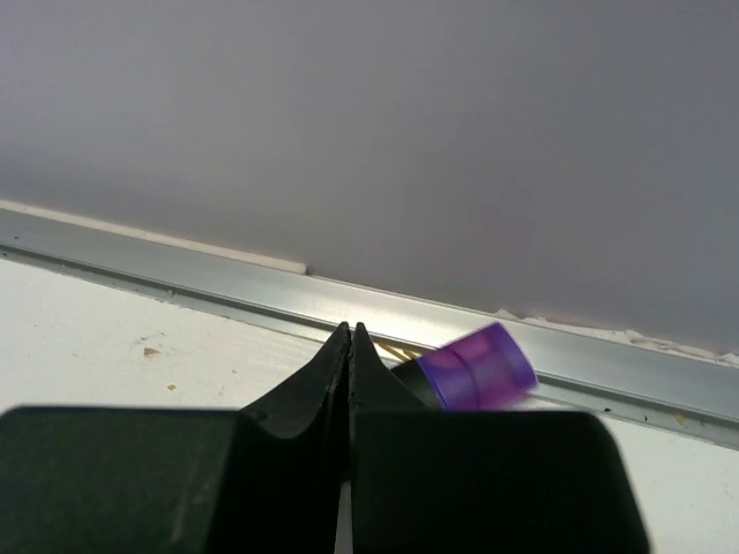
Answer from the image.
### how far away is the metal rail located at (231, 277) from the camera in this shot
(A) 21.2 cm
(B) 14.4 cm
A

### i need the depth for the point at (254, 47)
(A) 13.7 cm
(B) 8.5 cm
A

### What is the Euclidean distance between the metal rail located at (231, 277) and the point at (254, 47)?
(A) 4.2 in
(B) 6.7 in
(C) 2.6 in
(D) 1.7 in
A

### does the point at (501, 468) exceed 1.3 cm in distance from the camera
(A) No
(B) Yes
B

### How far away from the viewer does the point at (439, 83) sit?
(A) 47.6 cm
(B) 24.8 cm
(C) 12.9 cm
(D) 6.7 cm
C

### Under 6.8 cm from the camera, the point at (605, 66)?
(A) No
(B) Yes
A

